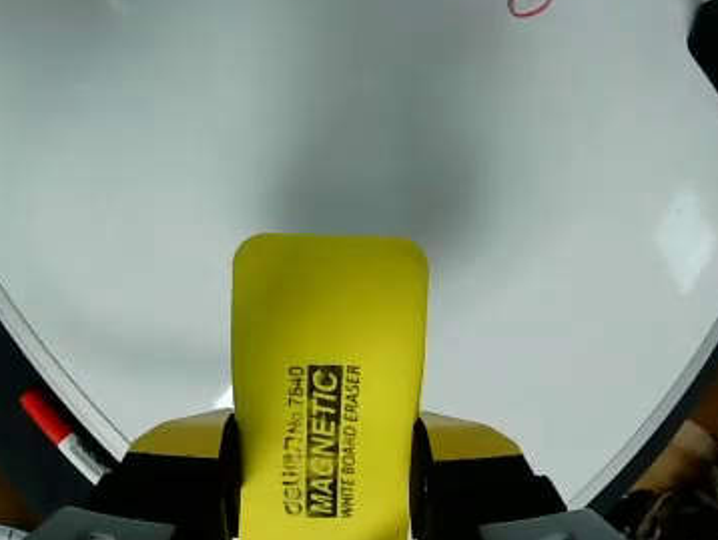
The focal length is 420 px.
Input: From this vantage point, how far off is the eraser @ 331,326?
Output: about 0.096 m
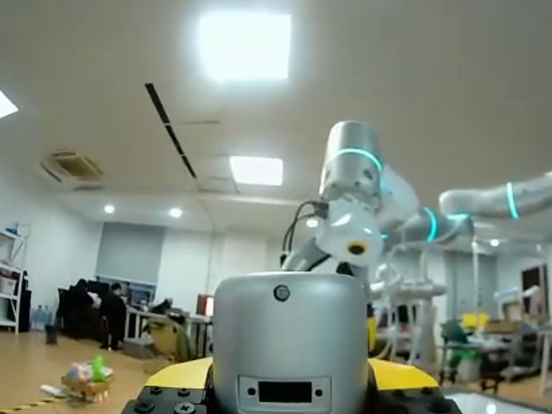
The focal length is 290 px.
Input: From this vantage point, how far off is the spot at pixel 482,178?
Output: about 2.821 m
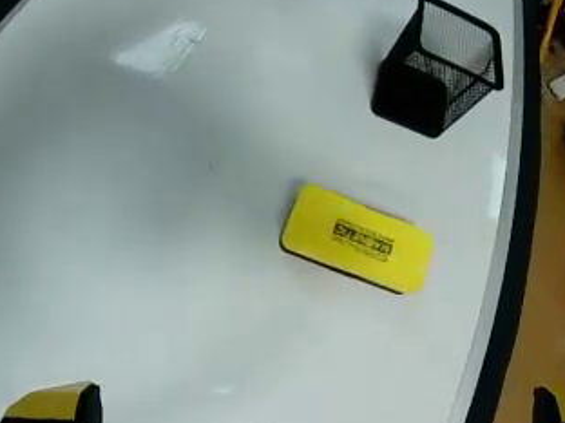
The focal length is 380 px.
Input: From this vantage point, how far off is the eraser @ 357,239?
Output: about 0.266 m
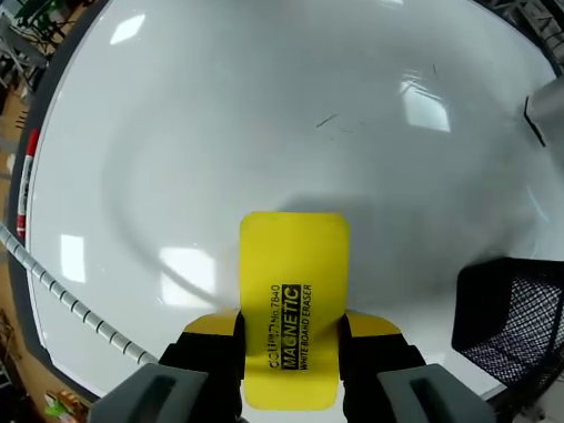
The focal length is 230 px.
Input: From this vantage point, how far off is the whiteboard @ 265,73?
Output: about 0.155 m
